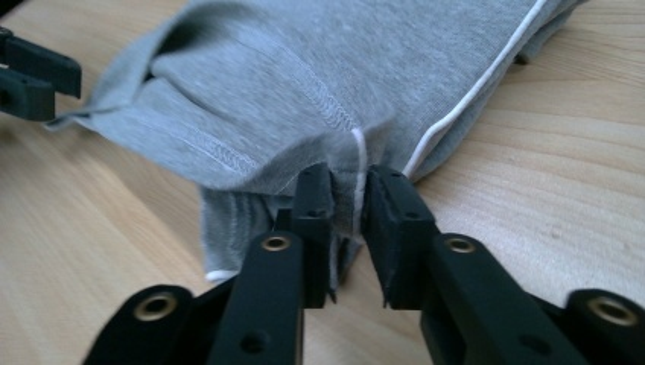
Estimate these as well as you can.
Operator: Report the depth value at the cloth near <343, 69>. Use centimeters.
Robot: That's 14.2cm.
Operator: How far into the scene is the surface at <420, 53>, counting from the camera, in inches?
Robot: It's roughly 5.6in from the lens.
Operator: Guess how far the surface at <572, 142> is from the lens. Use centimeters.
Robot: Close to 13.2cm.
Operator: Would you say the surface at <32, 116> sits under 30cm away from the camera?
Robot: yes
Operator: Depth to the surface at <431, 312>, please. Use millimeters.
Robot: Depth: 73mm.
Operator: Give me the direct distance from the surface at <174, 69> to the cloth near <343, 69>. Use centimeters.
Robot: It comes to 7.2cm.
